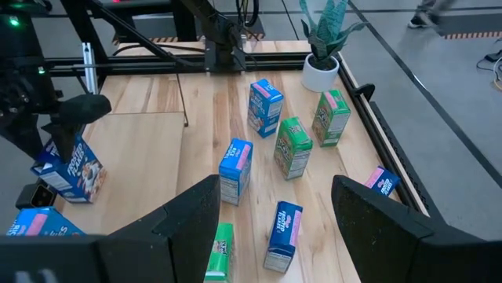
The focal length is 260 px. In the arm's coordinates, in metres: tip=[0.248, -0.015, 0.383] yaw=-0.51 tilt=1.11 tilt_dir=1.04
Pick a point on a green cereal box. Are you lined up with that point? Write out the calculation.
Green cereal box: at (293, 144)
Going straight down, the gripper lands: below the image
Offset right in the image ≈ 0.072 m
Offset up in the image ≈ 0.268 m
Image right, in the arm's axes = (cos(yaw), sin(yaw)) = (cos(-0.51), sin(-0.51)) = (0.873, -0.488)
Image up, in the arm's axes = (-sin(yaw), cos(yaw)) = (0.488, 0.873)
Move = offset right × image right + offset up × image up = 0.072 × (0.873, -0.488) + 0.268 × (0.488, 0.873) = (0.194, 0.199) m
Goal = tip + move = (0.248, -0.015) + (0.194, 0.199) = (0.442, 0.184) m
Distance to move = √(0.194² + 0.199²) = 0.278 m
Lined up (within 0.02 m)? 0.278 ≥ 0.02, so no
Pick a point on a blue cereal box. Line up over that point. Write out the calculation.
Blue cereal box: at (236, 162)
Going straight down, the gripper lands: below the image
Offset right in the image ≈ -0.035 m
Offset up in the image ≈ 0.219 m
Image right, in the arm's axes = (cos(yaw), sin(yaw)) = (cos(-0.51), sin(-0.51)) = (0.873, -0.488)
Image up, in the arm's axes = (-sin(yaw), cos(yaw)) = (0.488, 0.873)
Move = offset right × image right + offset up × image up = -0.035 × (0.873, -0.488) + 0.219 × (0.488, 0.873) = (0.076, 0.208) m
Goal = tip + move = (0.248, -0.015) + (0.076, 0.208) = (0.324, 0.193) m
Distance to move = √(0.076² + 0.208²) = 0.221 m
Lined up to begin with (within 0.02 m)? 0.221 ≥ 0.02, so no
